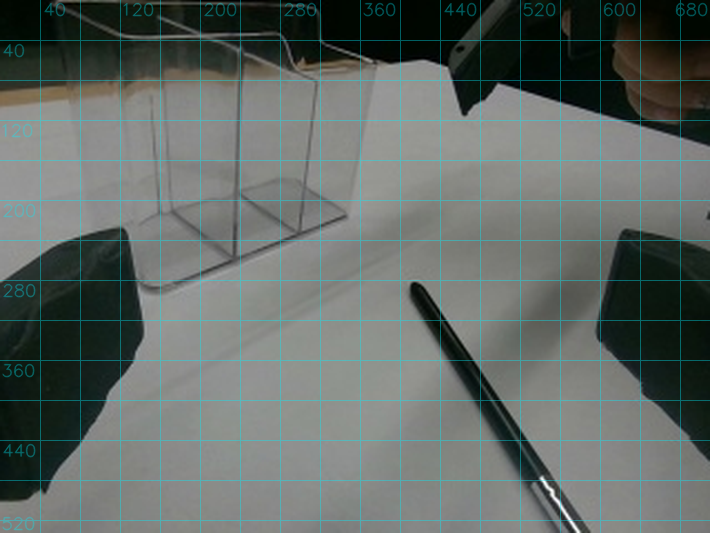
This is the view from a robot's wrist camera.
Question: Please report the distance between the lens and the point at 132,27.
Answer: approx. 19.4 centimeters

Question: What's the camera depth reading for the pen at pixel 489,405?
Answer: approx. 17.4 centimeters

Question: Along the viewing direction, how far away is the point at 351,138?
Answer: approx. 24.6 centimeters

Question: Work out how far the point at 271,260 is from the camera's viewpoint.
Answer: approx. 23.3 centimeters

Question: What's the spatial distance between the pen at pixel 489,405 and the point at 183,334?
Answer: approx. 11.7 centimeters

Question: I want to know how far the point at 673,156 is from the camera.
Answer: approx. 48.8 centimeters

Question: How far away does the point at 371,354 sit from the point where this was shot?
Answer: approx. 19.1 centimeters

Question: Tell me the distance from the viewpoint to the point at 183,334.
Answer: approx. 18.3 centimeters

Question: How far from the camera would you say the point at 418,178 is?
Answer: approx. 34.7 centimeters

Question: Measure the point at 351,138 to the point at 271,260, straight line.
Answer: approx. 7.5 centimeters

